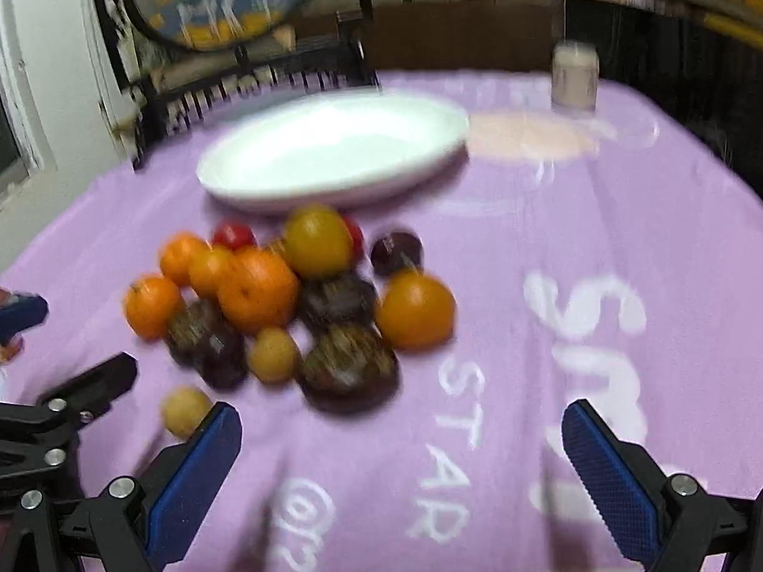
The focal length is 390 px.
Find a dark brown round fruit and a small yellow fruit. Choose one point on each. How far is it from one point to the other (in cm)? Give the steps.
Dark brown round fruit: at (394, 252), depth ≈ 21.6 cm
Small yellow fruit: at (276, 356), depth ≈ 16.9 cm
Offset in the image plane ≈ 7.5 cm
Depth offset = 21.6 − 16.9 = 4.7 cm
Distance = √(offset in the image plane² + depth offset²) = √(7.5² + 4.7²) = 8.9 cm
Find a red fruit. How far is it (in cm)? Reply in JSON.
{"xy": [234, 235], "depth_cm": 23.5}
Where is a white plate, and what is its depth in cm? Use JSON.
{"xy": [341, 148], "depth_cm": 36.5}
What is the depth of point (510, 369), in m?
0.173
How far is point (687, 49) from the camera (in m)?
1.416
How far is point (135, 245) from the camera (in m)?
0.287
